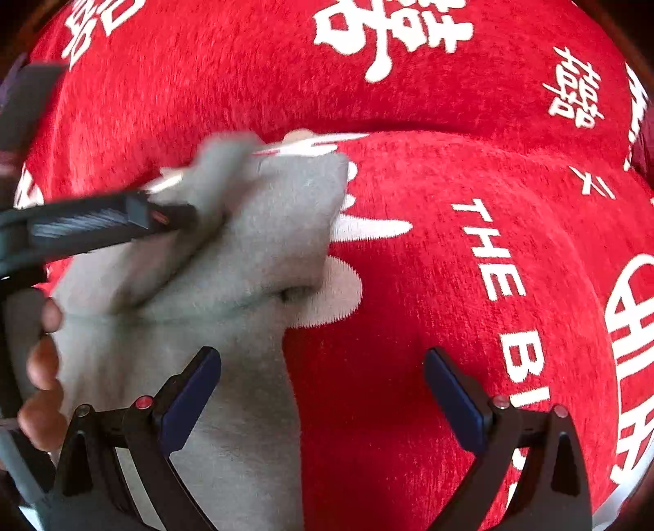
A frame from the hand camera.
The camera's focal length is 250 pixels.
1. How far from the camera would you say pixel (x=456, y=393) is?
0.077 meters
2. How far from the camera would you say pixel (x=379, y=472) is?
0.092 meters
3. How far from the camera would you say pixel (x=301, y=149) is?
0.281 meters
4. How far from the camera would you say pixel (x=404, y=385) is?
0.114 meters
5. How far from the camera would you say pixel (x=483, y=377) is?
0.106 meters
